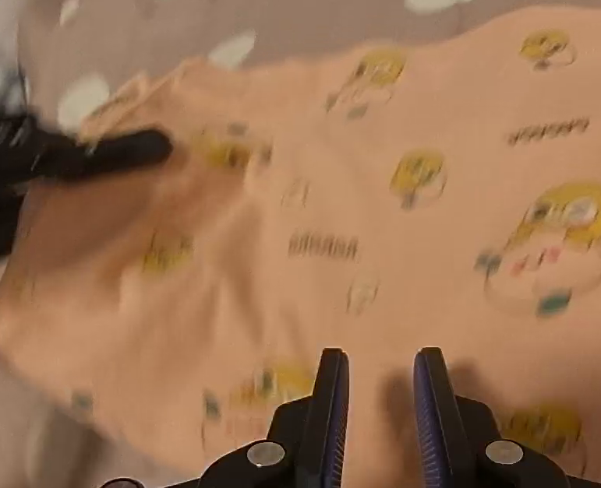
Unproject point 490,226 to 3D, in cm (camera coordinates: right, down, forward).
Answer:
(6.3, -0.6, 15.2)

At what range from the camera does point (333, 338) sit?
0.159 meters

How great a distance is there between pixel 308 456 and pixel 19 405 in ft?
0.850

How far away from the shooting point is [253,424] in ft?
0.507

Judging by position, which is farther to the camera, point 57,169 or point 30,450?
point 30,450

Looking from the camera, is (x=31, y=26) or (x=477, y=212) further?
(x=31, y=26)

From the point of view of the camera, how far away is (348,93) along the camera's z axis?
9.34 inches

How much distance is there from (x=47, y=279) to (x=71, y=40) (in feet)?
1.462

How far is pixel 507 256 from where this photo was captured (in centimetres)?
14.2

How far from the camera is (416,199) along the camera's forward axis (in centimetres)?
17.7

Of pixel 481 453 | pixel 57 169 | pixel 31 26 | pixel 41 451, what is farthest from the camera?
pixel 31 26

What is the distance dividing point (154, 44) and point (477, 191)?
1.334 feet

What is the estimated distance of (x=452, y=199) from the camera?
0.167 m

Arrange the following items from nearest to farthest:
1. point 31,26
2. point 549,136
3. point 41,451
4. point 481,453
point 481,453 → point 549,136 → point 41,451 → point 31,26

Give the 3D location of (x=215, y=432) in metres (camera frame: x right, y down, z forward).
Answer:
(-0.032, 0.066, 0.159)

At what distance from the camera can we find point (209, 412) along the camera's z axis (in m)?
0.163

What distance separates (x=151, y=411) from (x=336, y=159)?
13.2cm

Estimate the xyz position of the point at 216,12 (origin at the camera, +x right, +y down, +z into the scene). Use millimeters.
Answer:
(-89, -223, 426)

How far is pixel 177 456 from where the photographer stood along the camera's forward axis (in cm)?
16.0

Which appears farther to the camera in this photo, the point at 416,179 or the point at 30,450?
the point at 30,450

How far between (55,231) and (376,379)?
0.136 m

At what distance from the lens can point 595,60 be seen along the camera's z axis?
16.2 cm

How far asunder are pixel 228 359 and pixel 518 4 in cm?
24.0
